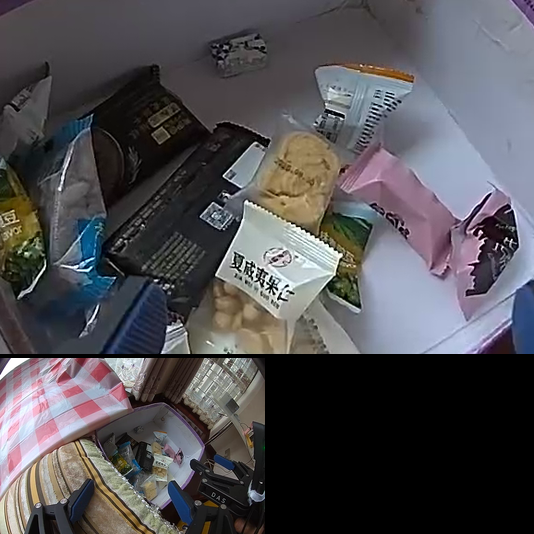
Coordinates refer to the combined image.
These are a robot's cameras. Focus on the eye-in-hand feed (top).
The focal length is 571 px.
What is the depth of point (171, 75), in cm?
36.6
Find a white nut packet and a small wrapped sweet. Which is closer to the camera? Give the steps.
White nut packet: pixel (272, 291), depth ≈ 24.9 cm
Small wrapped sweet: pixel (242, 53), depth ≈ 37.0 cm
Comparison: 24.9 < 37.0
Answer: white nut packet
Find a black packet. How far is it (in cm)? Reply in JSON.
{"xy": [185, 222], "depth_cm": 28.3}
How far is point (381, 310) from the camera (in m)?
0.311
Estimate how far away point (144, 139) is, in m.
0.325
